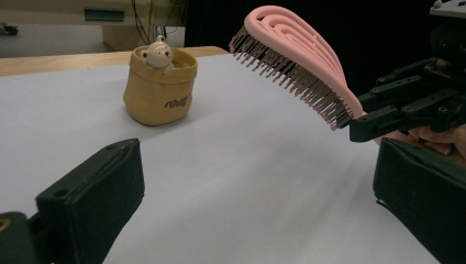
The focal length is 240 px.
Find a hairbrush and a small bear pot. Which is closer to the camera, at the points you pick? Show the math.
Hairbrush: at (277, 44), depth: about 15.2 cm
Small bear pot: at (157, 96), depth: about 27.1 cm
Comparison: 15.2 < 27.1
Closer to the camera: hairbrush
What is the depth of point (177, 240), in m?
0.193
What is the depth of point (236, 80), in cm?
48.1
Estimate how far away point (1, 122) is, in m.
0.237
